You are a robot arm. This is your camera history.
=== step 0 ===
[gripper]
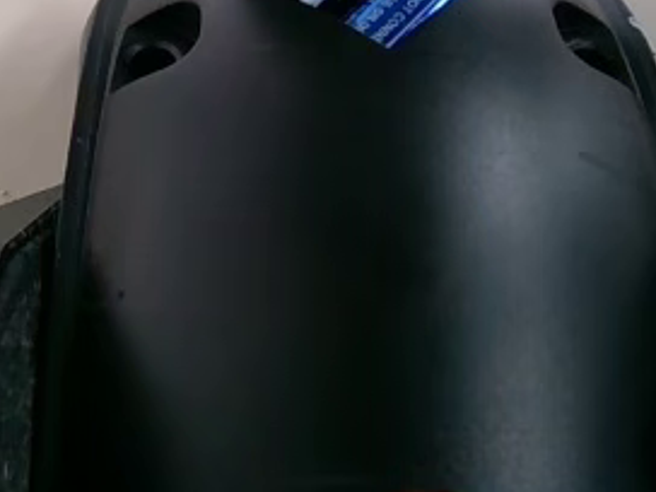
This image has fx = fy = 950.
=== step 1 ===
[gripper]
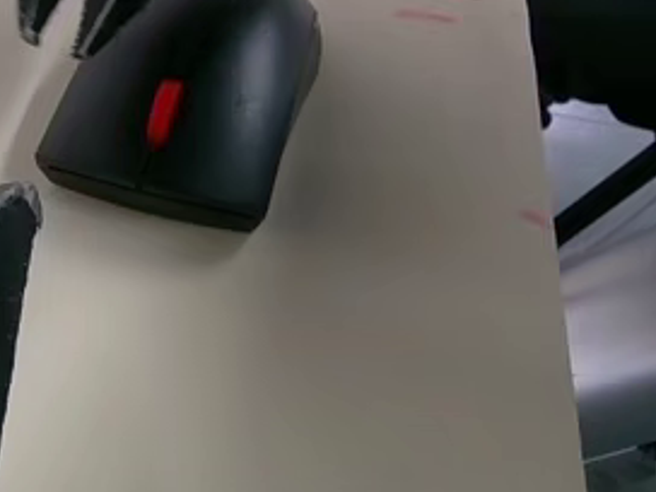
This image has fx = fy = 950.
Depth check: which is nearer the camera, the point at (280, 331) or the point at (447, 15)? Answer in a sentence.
Between the point at (280, 331) and the point at (447, 15), the one closer to the camera is the point at (280, 331).
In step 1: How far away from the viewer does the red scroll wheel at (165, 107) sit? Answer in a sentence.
The red scroll wheel at (165, 107) is at a depth of 224 mm.
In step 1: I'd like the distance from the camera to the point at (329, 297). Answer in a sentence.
Relative to the camera, the point at (329, 297) sits at a depth of 228 mm.
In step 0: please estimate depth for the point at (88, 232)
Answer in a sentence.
The point at (88, 232) appears at a camera distance of 82 mm.
